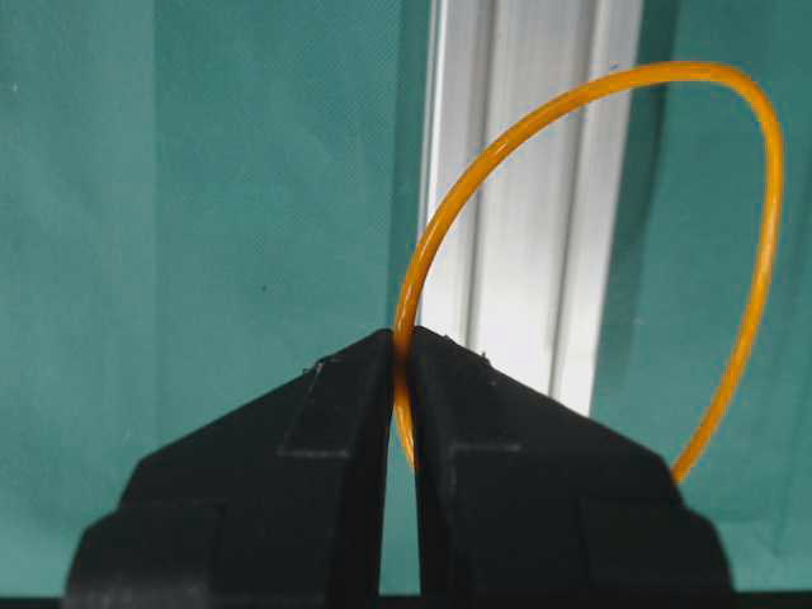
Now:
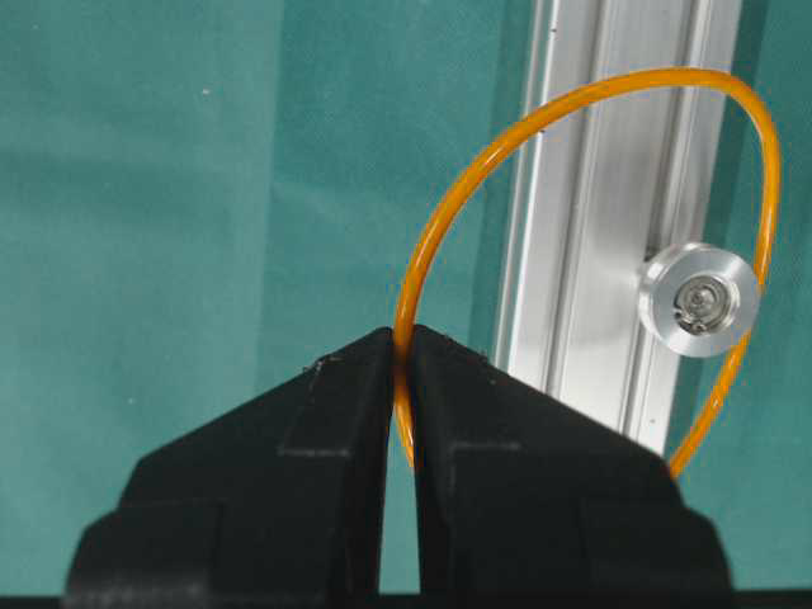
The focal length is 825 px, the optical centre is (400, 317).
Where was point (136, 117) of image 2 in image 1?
out of view
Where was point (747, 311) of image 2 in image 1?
out of view
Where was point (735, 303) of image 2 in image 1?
out of view
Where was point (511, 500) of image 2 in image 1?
on the gripper
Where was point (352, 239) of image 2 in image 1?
out of view
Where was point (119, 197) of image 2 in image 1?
out of view
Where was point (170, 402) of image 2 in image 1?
[60, 95]
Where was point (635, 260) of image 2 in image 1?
out of view
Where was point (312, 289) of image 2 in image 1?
out of view
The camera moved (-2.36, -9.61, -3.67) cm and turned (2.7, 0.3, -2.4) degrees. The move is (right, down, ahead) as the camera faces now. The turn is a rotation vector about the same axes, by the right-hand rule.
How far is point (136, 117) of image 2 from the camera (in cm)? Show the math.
Match in image 1: out of view, so can't triangulate
Estimated depth: about 27.7 cm
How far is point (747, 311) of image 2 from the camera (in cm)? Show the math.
Match in image 1: out of view, so can't triangulate
Estimated depth: about 24.1 cm
